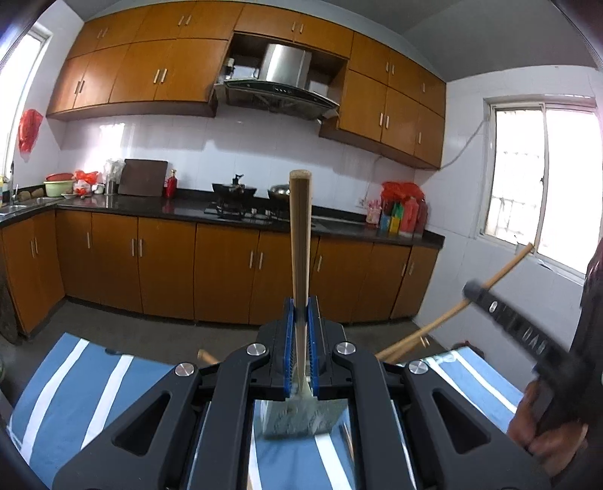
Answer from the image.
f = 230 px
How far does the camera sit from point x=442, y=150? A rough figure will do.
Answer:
Its depth is about 1.8 m.
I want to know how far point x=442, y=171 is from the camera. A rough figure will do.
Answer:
Point x=442, y=171 sits about 1.8 m away.
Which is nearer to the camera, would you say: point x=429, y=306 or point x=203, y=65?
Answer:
Pretty sure it's point x=203, y=65.
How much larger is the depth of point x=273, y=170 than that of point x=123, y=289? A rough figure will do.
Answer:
0.6 m more distance.
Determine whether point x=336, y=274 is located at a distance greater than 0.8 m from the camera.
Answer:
yep
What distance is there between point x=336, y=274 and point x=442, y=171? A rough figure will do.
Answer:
It's about 1.4 m.
